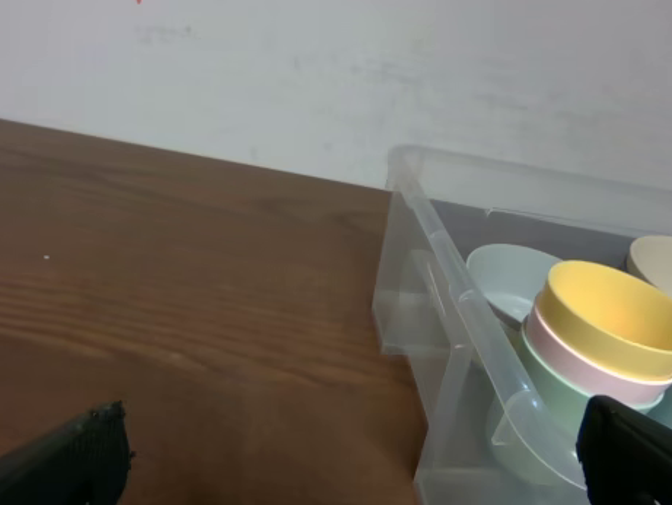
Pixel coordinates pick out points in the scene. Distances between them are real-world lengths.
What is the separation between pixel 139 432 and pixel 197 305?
11.7 cm

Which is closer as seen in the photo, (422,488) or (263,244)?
(422,488)

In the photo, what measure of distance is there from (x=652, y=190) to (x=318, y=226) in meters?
0.313

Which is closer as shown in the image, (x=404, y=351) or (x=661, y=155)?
(x=404, y=351)

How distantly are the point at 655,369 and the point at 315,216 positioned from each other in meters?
0.371

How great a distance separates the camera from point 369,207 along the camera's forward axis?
57.5 cm

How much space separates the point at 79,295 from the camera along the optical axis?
0.348 metres

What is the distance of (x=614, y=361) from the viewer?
212mm

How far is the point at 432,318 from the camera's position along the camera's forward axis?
0.950 ft

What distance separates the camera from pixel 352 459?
27.9 centimetres

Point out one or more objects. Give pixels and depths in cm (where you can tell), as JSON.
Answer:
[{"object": "white wall", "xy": [311, 66], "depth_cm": 55.4}, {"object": "pale blue bowl", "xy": [508, 273], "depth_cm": 39.3}, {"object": "yellow cup", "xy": [618, 317], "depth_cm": 24.2}, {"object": "pink cup", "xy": [591, 375], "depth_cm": 21.9}, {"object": "clear plastic container", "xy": [459, 308]}, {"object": "brown wooden table", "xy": [94, 285], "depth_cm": 36.2}]

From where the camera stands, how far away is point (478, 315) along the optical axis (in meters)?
0.204

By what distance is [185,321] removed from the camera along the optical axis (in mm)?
348

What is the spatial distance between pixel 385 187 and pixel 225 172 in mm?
207

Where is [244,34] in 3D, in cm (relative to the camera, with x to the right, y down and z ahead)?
(-10.4, -24.6, 53.6)

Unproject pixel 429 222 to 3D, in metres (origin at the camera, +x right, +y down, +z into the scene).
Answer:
(0.053, -0.017, 0.269)

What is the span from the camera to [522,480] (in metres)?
0.196

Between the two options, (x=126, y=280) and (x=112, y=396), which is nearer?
(x=112, y=396)
